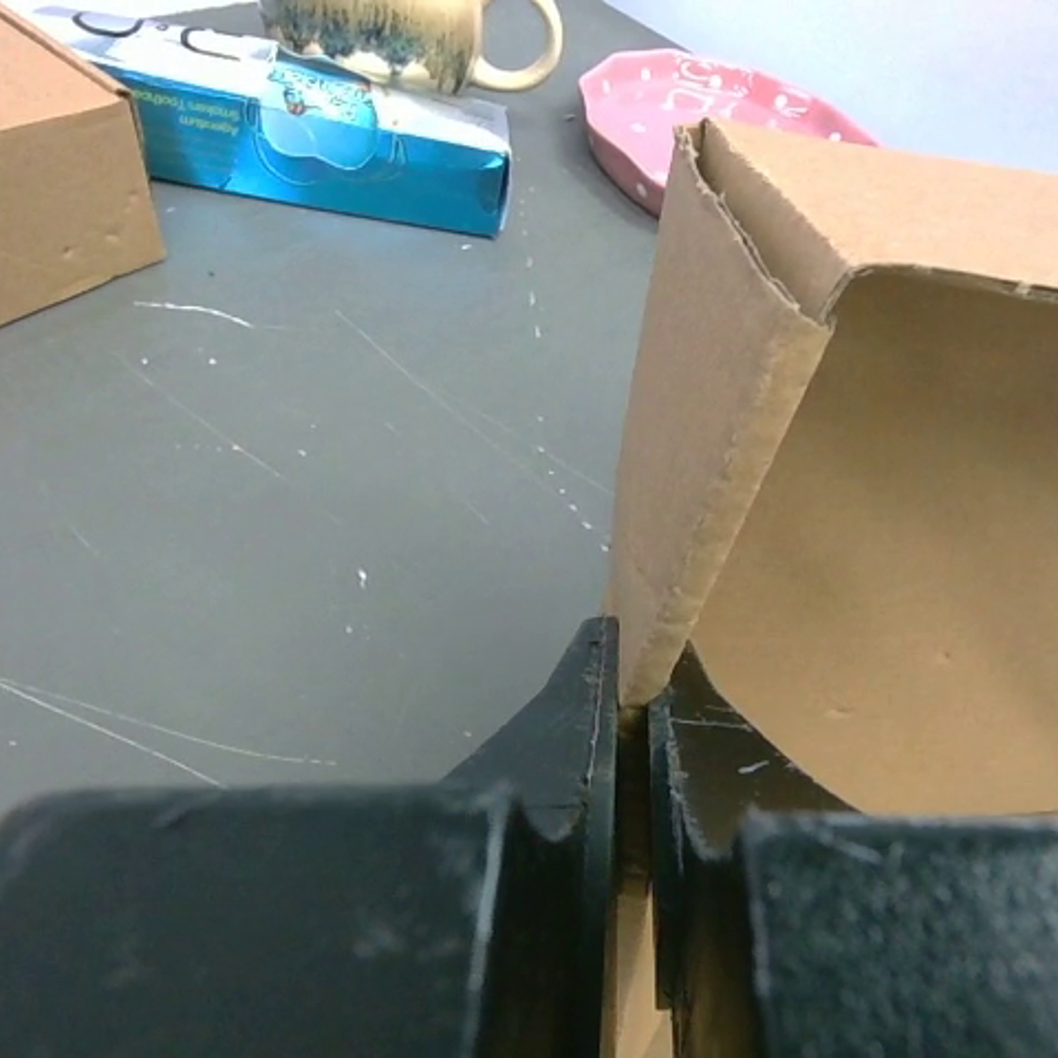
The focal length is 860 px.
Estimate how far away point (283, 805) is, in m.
0.034
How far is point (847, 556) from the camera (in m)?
0.182
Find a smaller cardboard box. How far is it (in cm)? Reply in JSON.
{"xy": [34, 210], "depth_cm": 27.6}
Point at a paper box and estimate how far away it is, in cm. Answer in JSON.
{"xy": [245, 120], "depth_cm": 34.8}
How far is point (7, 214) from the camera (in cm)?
27.0
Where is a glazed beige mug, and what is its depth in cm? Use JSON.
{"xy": [391, 42], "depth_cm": 37.6}
